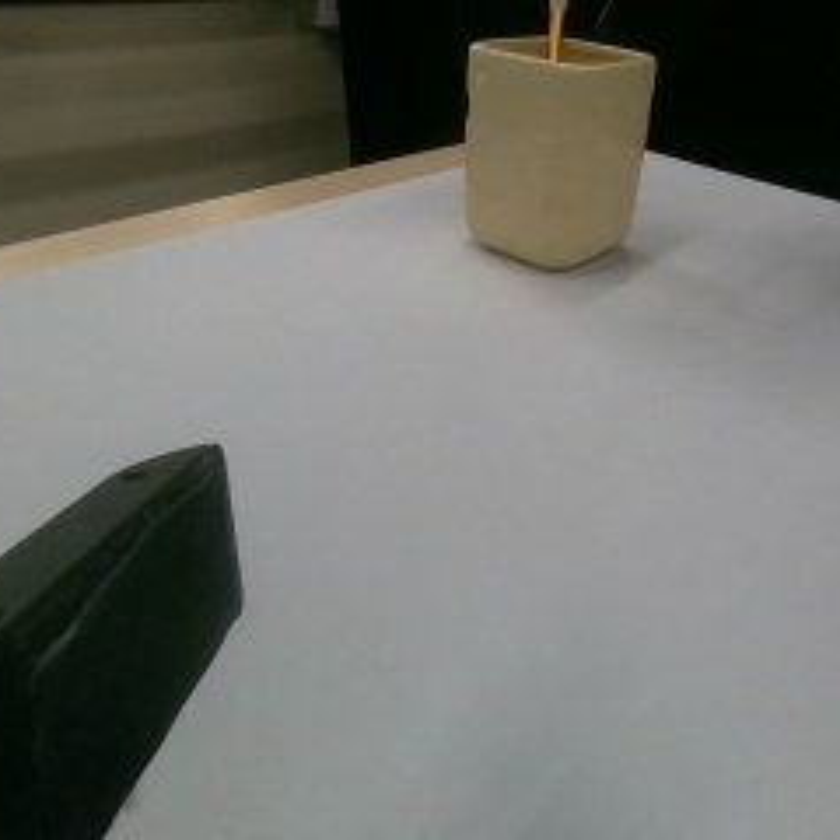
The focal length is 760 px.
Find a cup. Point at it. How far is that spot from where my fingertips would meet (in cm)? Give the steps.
Where the fingertips would meet: pixel (591, 464), depth ≈ 11.2 cm
Cup: pixel (558, 152), depth ≈ 38.8 cm
Forward = object depth - fingertip depth = 38.8 - 11.2 = 27.6 cm
Right of the fingertips ≈ 0.9 cm
Down from the fingertips ≈ -14.4 cm
Distance = √(forward² + right² + down²) = √(27.6² + 0.9² + (-14.4)²) = 31.1 cm
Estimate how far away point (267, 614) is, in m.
0.21
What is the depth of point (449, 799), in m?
0.17
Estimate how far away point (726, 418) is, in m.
0.32
